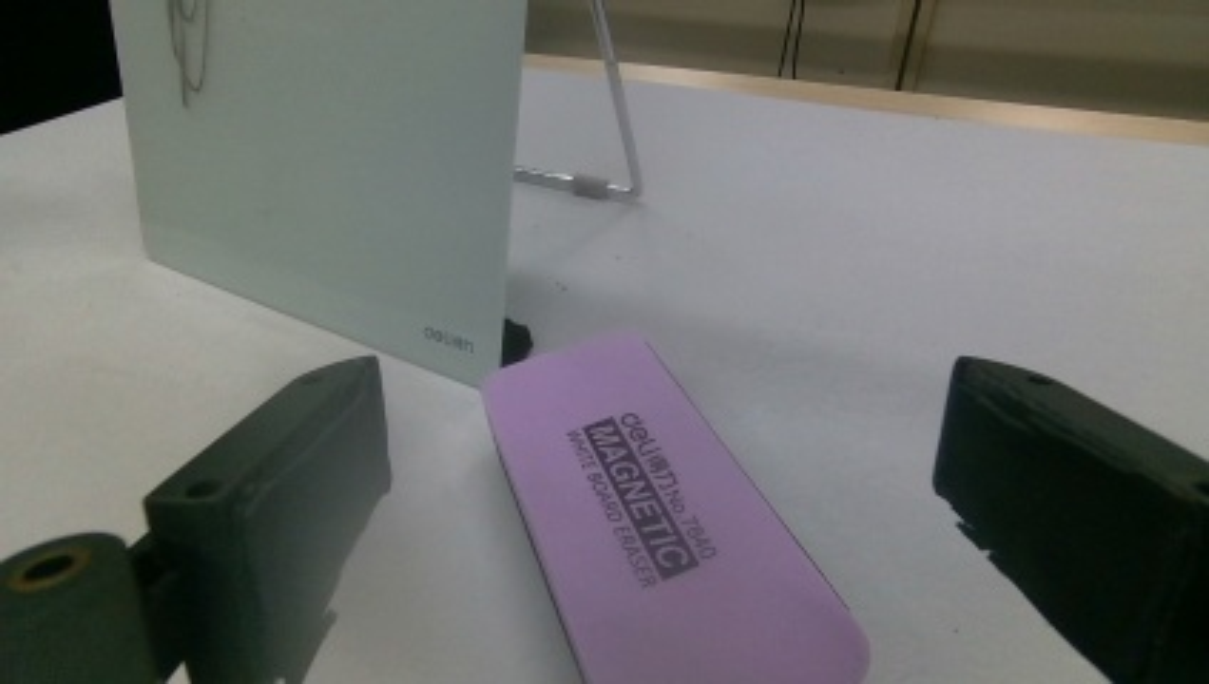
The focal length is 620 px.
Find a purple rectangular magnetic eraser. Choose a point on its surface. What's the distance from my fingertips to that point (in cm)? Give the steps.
Where the fingertips would meet: at (652, 377), depth ≈ 11.2 cm
Purple rectangular magnetic eraser: at (700, 602), depth ≈ 12.3 cm
Forward = object depth - fingertip depth = 12.3 - 11.2 = 1.1 cm
Right of the fingertips ≈ 1.0 cm
Down from the fingertips ≈ 4.5 cm
Total distance = √(forward² + right² + down²) = √(1.1² + 1.0² + 4.5²) = 4.7 cm
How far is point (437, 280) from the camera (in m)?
0.210
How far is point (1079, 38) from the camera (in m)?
1.058
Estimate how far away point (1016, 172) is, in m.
0.308
